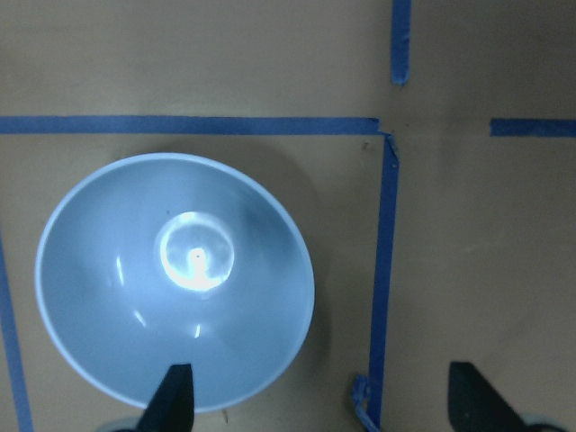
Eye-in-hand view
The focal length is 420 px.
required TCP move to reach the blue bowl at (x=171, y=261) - 85 mm left, 21 mm up, 96 mm forward.
